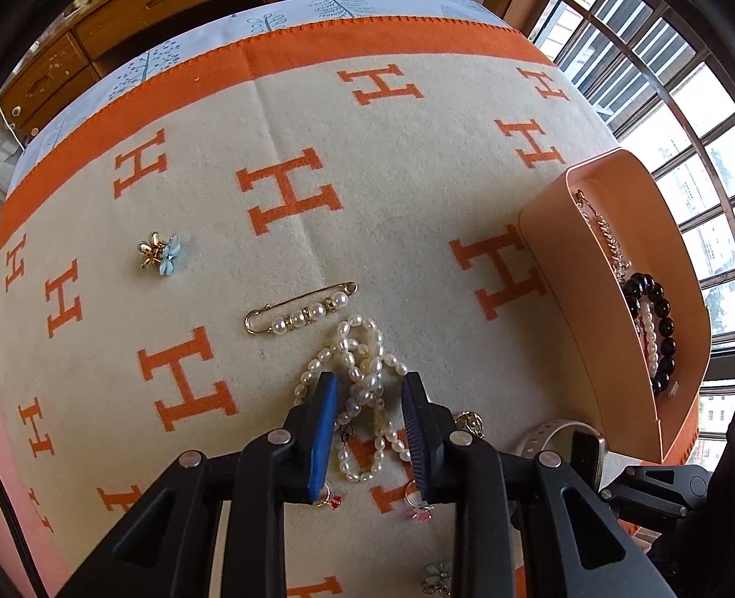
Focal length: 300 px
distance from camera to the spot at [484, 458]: 6.5 cm
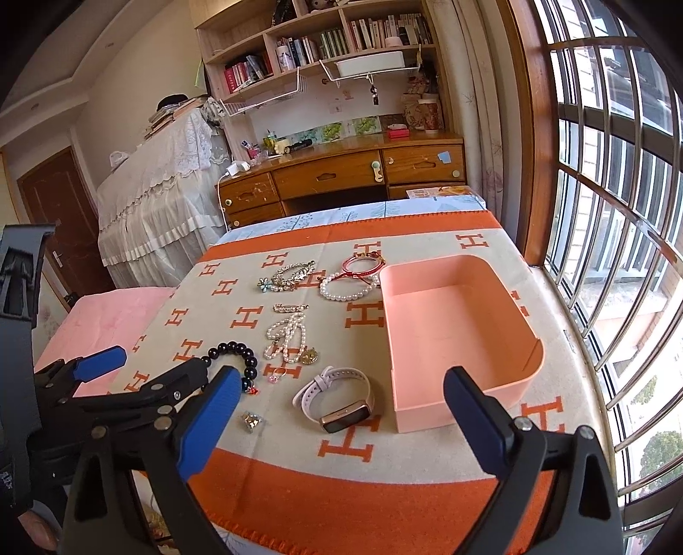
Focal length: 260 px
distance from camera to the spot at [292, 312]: 34.8 cm
